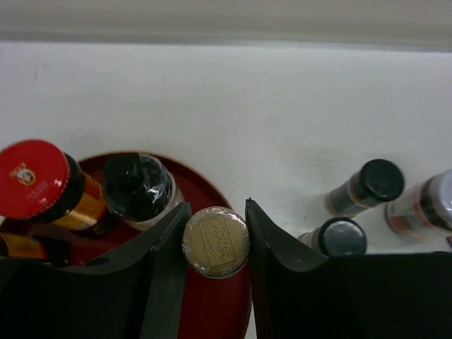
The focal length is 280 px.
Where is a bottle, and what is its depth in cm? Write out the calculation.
Pixel: (378, 183)
Endpoints: (357, 172), (371, 207)
Size in the image = sqrt((371 - 357)^2 + (207 - 172)^2) = 38 px
True size ≈ 3.7 cm
Distance from the camera = focal length * true size / size in the image = 280 * 3.7 / 38 = 27.3 cm
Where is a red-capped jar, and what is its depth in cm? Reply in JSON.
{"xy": [46, 188], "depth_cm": 21.3}
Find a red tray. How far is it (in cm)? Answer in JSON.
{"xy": [215, 305], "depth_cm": 30.7}
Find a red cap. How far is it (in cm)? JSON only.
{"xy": [35, 169], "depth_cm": 21.8}
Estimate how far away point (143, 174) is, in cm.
23.4
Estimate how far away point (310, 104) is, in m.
0.403
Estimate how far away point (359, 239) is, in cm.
23.2
